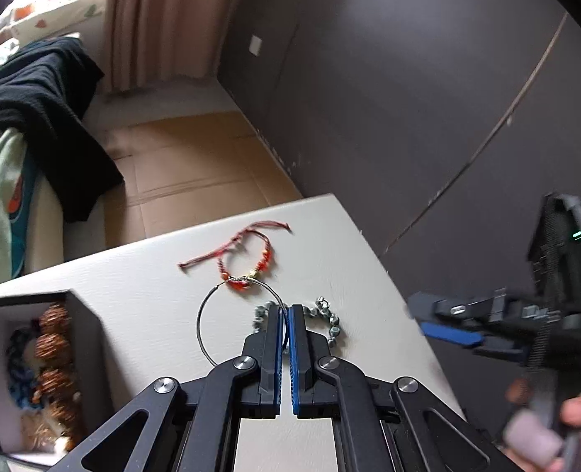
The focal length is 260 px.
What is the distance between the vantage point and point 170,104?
1.068 m

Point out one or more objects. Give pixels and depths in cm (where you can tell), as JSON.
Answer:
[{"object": "white table", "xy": [149, 285], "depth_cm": 18.4}, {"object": "dark wall", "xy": [406, 82], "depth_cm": 47.9}, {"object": "grey-green bead bracelet", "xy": [325, 319]}, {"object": "black garment", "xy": [41, 103]}, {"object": "thin silver wire bangle", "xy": [205, 323]}, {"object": "black jewelry box", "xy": [33, 368]}]

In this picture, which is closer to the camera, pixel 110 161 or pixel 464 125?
pixel 464 125

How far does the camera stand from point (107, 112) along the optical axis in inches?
36.07

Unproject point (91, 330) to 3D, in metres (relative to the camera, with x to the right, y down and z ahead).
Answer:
(-0.137, 0.064, 0.128)

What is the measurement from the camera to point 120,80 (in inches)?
36.20

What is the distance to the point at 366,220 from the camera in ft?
2.330

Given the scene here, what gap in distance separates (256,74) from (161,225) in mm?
789

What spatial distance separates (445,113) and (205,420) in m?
0.607

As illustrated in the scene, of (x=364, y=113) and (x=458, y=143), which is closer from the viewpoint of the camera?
(x=458, y=143)

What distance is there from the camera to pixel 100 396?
0.105 metres

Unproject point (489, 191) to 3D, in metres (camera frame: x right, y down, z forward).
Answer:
(0.402, -0.094, 0.396)

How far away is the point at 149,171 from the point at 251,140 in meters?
0.456

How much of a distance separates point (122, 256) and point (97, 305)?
1.96 inches

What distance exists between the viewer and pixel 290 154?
36.88 inches

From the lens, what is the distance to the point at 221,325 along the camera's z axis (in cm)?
18.7

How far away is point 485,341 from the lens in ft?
0.517

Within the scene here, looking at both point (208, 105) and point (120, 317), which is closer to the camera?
point (120, 317)
